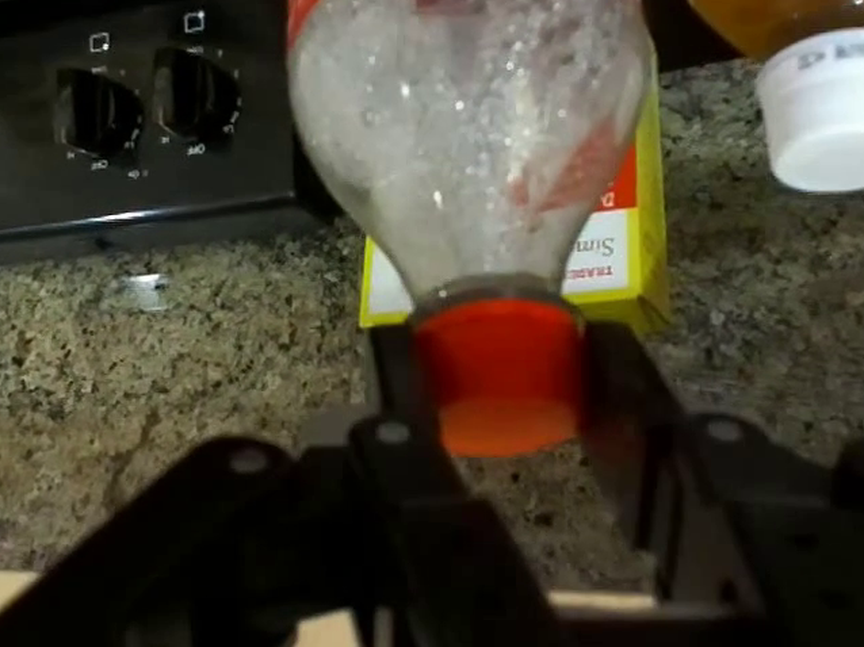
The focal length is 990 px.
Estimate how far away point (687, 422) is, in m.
0.13
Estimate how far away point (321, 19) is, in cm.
18.3
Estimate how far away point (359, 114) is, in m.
0.18
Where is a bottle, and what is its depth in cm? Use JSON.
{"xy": [462, 29], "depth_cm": 17.2}
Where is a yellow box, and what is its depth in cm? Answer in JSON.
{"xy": [619, 276], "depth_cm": 42.1}
